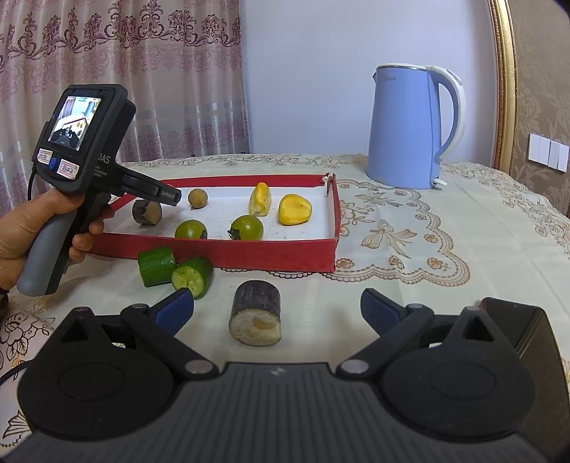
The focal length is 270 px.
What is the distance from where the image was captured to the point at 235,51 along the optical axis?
1205 millimetres

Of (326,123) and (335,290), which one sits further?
(326,123)

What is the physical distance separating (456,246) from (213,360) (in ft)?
0.90

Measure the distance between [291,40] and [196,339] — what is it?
1319 millimetres

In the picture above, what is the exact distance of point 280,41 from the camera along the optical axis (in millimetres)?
1083

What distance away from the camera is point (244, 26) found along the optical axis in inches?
44.64

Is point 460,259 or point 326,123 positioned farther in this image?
point 326,123

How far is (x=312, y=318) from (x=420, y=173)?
1.200 ft

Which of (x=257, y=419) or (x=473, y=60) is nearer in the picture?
(x=257, y=419)

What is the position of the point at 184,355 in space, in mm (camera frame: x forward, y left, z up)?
(61, 24, -34)

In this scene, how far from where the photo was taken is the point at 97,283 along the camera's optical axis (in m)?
0.22

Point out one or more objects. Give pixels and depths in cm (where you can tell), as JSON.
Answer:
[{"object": "tablecloth", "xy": [445, 249], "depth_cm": 25.3}, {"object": "tray", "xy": [213, 249], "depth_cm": 23.3}, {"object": "blue kettle", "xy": [406, 131], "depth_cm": 40.3}, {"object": "dark box", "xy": [527, 331]}]

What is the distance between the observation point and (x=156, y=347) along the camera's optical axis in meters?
0.06

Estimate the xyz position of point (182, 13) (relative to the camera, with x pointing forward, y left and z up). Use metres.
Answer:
(0.895, 0.454, 1.012)

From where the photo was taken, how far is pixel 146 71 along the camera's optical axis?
0.89m

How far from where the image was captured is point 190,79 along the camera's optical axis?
1097 millimetres

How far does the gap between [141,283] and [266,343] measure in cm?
14.0

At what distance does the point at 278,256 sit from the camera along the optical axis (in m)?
0.23
